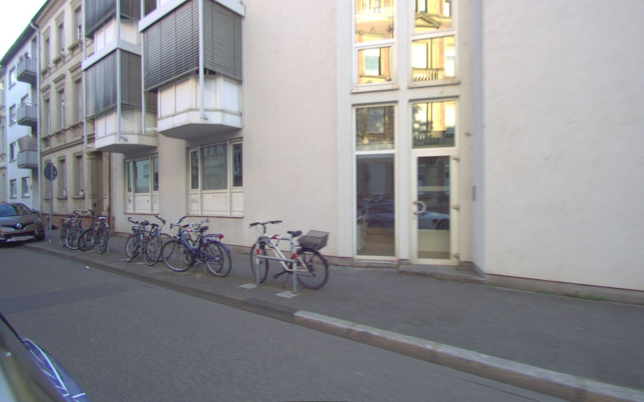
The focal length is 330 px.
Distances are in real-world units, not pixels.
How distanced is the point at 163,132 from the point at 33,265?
469 cm

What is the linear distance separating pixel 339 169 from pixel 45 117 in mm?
21341

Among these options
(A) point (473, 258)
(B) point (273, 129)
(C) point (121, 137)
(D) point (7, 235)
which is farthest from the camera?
(D) point (7, 235)

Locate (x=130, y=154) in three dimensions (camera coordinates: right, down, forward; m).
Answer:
(-7.26, -1.70, 13.02)

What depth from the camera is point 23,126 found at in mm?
21230

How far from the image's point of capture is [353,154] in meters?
7.06

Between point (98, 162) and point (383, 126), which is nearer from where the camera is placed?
point (383, 126)

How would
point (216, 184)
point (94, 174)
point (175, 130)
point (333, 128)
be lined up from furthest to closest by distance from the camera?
point (94, 174)
point (216, 184)
point (175, 130)
point (333, 128)

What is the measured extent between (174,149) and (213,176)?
6.90ft

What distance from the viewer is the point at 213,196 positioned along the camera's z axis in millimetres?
9955

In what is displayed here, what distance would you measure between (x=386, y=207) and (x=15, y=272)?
10344mm

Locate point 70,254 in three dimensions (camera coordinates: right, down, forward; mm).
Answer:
(-7247, 1550, 9828)

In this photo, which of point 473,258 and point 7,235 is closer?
point 473,258

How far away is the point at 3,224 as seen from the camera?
12179 millimetres

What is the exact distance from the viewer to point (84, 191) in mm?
15942

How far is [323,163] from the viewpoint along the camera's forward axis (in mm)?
7335

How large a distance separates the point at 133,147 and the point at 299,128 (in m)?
7.26

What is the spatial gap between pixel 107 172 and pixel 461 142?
1380cm

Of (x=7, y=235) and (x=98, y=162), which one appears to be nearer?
(x=7, y=235)

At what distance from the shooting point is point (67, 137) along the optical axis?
682 inches

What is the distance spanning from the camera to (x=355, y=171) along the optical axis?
23.2 feet

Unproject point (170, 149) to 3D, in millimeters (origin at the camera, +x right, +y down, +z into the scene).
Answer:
(-4888, -1628, 11196)

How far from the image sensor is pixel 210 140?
9846 mm
